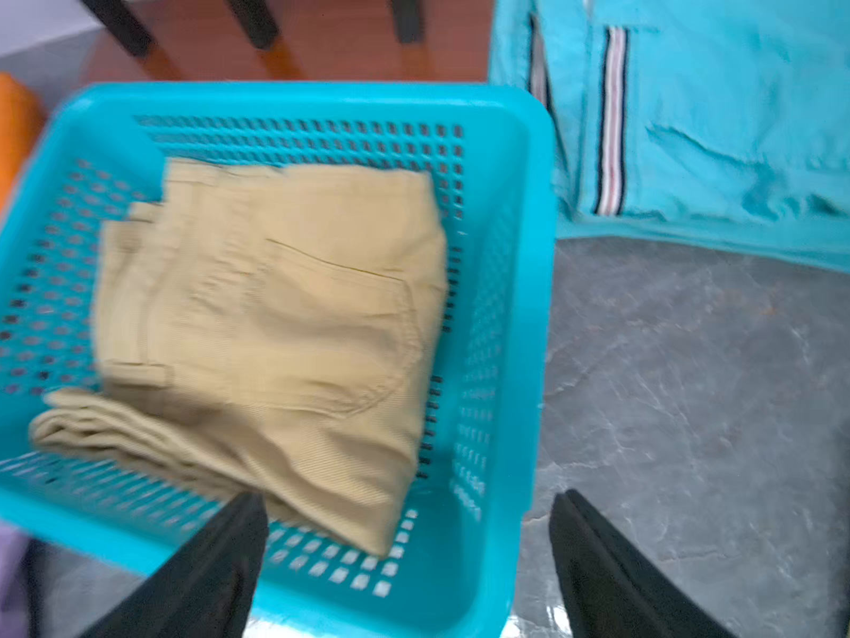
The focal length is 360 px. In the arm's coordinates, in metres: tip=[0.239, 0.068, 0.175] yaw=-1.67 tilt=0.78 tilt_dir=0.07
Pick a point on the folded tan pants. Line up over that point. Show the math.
Folded tan pants: pixel (278, 310)
Spot straight below the gripper: (440, 466)
Offset right in the image ≈ -0.105 m
Offset up in the image ≈ 0.096 m
Image right, in the arm's axes = (cos(yaw), sin(yaw)) = (cos(-1.67), sin(-1.67)) = (-0.099, -0.995)
Image up, in the arm's axes = (-sin(yaw), cos(yaw)) = (0.995, -0.099)
Move = offset right · image right + offset up · image up = -0.105 · (-0.099, -0.995) + 0.096 · (0.995, -0.099) = (0.106, 0.095) m
New position = tip + move = (0.239, 0.068) + (0.106, 0.095) = (0.345, 0.163) m
Distance to move = √(0.106² + 0.095²) = 0.142 m
Lined up before moving (within 0.02 m)? 0.142 ≥ 0.02, so no
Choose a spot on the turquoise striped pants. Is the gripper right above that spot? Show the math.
Turquoise striped pants: pixel (747, 137)
Spot straight below the gripper: (440, 466)
Offset right in the image ≈ 0.221 m
Offset up in the image ≈ 0.205 m
Image right, in the arm's axes = (cos(yaw), sin(yaw)) = (cos(-1.67), sin(-1.67)) = (-0.099, -0.995)
Image up, in the arm's axes = (-sin(yaw), cos(yaw)) = (0.995, -0.099)
Move = offset right · image right + offset up · image up = 0.221 · (-0.099, -0.995) + 0.205 · (0.995, -0.099) = (0.182, -0.240) m
New position = tip + move = (0.239, 0.068) + (0.182, -0.240) = (0.421, -0.172) m
Distance to move = √(0.182² + (-0.240)²) = 0.301 m
Lined up (within 0.02 m)? 0.301 ≥ 0.02, so no
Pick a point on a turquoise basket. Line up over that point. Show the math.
Turquoise basket: pixel (278, 96)
Spot straight below the gripper: (440, 466)
Offset right in the image ≈ -0.085 m
Offset up in the image ≈ 0.203 m
Image right, in the arm's axes = (cos(yaw), sin(yaw)) = (cos(-1.67), sin(-1.67)) = (-0.099, -0.995)
Image up, in the arm's axes = (-sin(yaw), cos(yaw)) = (0.995, -0.099)
Move = offset right · image right + offset up · image up = -0.085 · (-0.099, -0.995) + 0.203 · (0.995, -0.099) = (0.210, 0.064) m
New position = tip + move = (0.239, 0.068) + (0.210, 0.064) = (0.449, 0.132) m
Distance to move = √(0.210² + 0.064²) = 0.220 m
Lined up before moving (within 0.02 m)? 0.220 ≥ 0.02, so no
